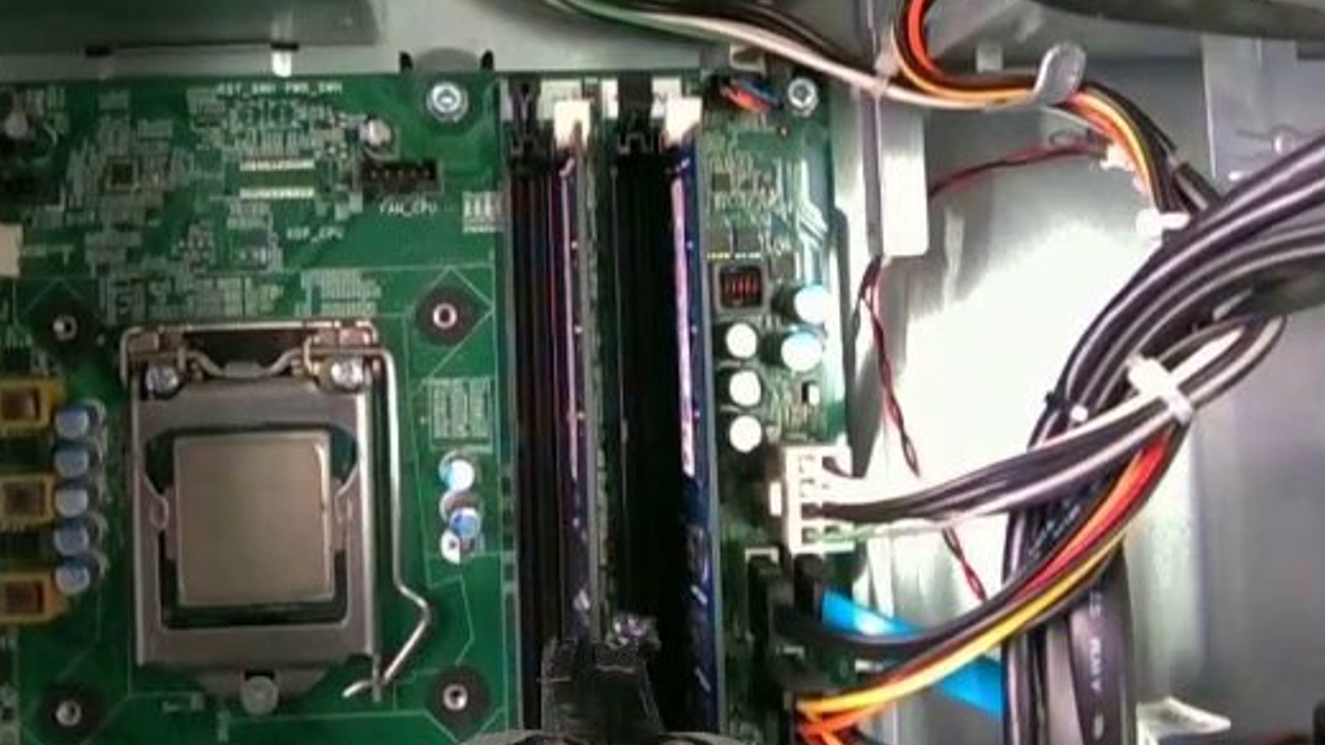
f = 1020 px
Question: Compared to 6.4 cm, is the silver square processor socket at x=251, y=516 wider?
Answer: No

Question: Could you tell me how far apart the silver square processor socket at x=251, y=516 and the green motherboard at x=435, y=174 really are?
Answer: 7.5 cm

